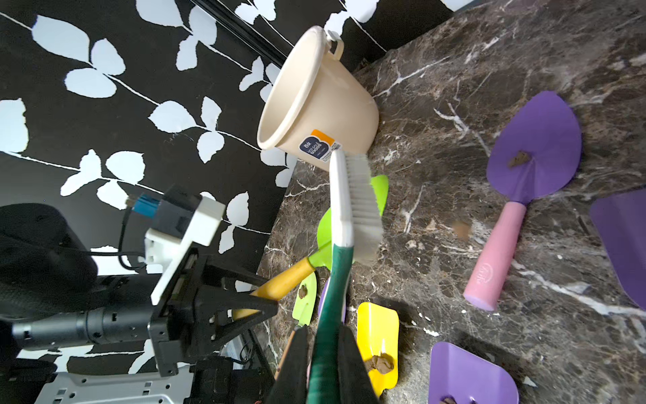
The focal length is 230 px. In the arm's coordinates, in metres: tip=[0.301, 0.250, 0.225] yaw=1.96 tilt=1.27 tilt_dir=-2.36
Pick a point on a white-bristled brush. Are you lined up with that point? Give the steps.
White-bristled brush: pixel (351, 202)
Spot straight below the gripper: (494, 361)
Error right in the image ≈ 0.012 m (measured in the arm's xy plane; from this camera angle, the point appears left of the landing spot)
Error up in the image ≈ 0.065 m
Image right, in the arm's axes = (cos(yaw), sin(yaw)) = (cos(1.96), sin(1.96)) = (-0.379, 0.925)
Image up, in the arm's axes = (-sin(yaw), cos(yaw)) = (-0.925, -0.379)
Move = error right × image right + error up × image up = 0.012 × (-0.379, 0.925) + 0.065 × (-0.925, -0.379) = (-0.065, -0.014) m
Goal = tip + move = (0.301, 0.250) + (-0.065, -0.014) = (0.236, 0.236) m
Length of the move = √((-0.065)² + (-0.014)²) = 0.066 m
Lined up (within 0.02 m)? 0.066 ≥ 0.02, so no
